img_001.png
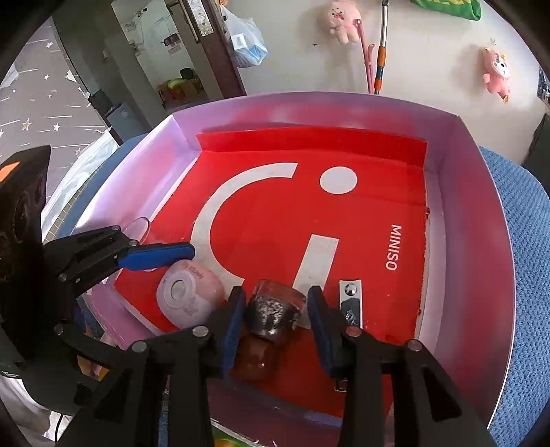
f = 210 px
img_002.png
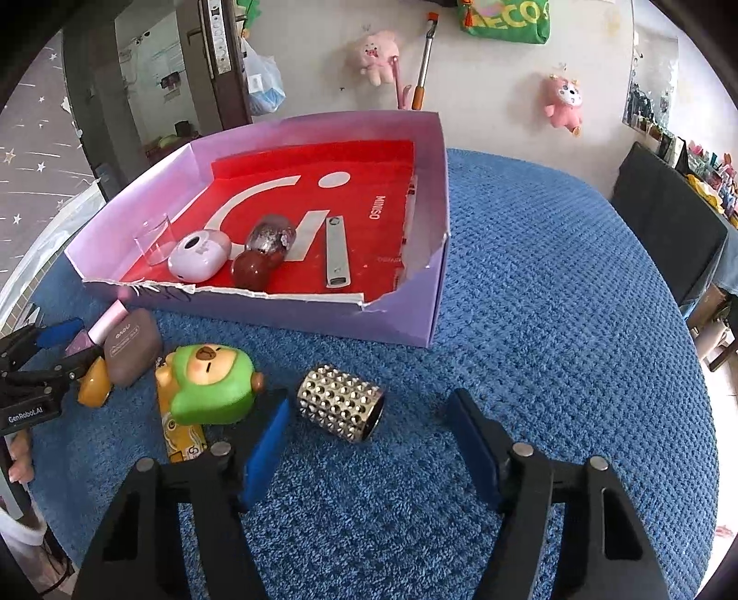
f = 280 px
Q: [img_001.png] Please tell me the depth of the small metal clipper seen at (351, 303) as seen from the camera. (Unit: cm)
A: approximately 10.6 cm
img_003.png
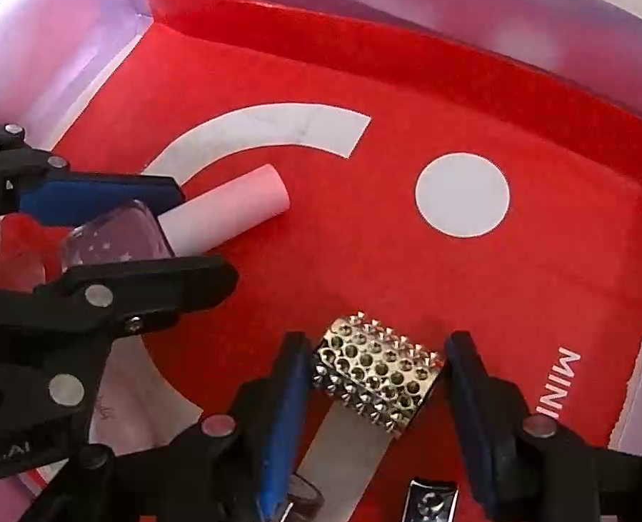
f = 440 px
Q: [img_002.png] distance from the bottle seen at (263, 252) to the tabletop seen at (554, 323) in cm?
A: approximately 17.9 cm
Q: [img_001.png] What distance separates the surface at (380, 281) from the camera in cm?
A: approximately 11.8 cm
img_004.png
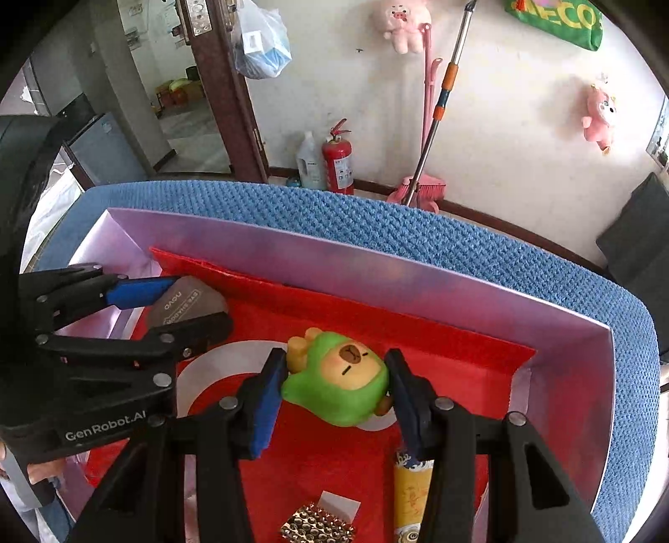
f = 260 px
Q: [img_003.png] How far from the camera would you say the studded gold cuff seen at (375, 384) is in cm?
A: approximately 10.1 cm
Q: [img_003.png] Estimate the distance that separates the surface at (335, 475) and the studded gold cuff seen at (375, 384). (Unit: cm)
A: approximately 3.7 cm
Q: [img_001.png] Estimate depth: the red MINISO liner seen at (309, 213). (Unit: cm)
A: approximately 15.8 cm
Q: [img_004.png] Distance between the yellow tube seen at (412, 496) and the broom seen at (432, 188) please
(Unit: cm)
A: approximately 108.4 cm
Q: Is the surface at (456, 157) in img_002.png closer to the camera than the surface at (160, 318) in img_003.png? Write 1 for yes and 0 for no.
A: 0
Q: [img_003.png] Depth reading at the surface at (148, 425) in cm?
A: approximately 12.1 cm
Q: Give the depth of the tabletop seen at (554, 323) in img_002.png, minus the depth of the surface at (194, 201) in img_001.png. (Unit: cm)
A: -6.2 cm
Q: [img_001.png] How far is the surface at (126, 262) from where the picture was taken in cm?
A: approximately 11.9 cm
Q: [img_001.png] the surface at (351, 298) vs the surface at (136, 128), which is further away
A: the surface at (136, 128)
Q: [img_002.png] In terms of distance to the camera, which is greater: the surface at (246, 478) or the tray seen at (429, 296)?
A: the tray seen at (429, 296)
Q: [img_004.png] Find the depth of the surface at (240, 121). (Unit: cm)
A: approximately 38.0 cm
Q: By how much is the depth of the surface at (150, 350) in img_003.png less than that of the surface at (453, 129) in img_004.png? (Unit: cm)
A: 59.9 cm
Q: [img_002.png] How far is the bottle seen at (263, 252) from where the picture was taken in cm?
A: approximately 16.1 cm
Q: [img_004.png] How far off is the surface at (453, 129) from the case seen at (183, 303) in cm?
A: approximately 99.9 cm
